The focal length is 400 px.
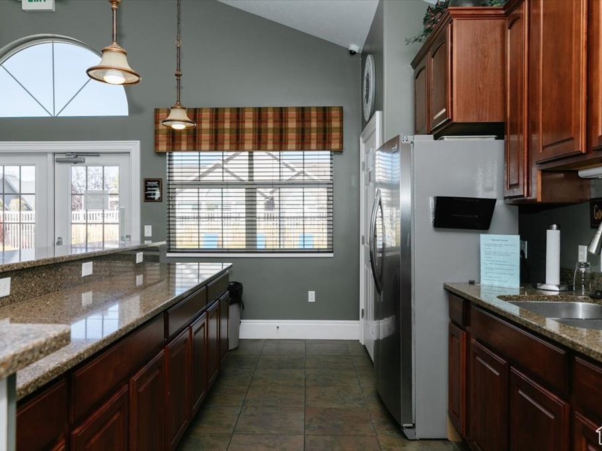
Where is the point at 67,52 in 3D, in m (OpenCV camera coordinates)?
(-2.58, -1.91, 4.34)

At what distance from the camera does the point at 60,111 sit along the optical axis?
4299 millimetres

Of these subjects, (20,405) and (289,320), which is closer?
(20,405)

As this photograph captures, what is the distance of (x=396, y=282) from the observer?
2424 mm

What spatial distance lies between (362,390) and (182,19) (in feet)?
13.3

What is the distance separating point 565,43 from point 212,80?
11.1 ft

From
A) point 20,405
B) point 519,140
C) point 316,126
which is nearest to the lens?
point 20,405

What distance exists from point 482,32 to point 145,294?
7.81 ft

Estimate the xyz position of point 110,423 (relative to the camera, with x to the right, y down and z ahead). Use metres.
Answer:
(-0.64, 0.67, 1.33)

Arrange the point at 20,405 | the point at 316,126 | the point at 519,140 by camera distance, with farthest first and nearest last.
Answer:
the point at 316,126 > the point at 519,140 > the point at 20,405

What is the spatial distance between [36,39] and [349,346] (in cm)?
470

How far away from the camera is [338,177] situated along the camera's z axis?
14.2 ft

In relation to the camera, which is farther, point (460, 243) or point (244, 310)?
point (244, 310)

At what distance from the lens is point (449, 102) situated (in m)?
2.40

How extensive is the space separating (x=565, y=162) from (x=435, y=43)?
49.7 inches

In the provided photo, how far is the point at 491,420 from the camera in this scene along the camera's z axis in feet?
5.98

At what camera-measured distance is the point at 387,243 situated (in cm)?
258

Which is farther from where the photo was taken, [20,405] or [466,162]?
[466,162]

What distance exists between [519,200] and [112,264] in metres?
2.44

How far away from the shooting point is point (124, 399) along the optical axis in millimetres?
1439

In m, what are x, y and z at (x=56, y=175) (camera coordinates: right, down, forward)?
(-2.68, -0.55, 4.31)

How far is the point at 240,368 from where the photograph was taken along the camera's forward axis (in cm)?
343

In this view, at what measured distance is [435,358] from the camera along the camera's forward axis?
2.36 m
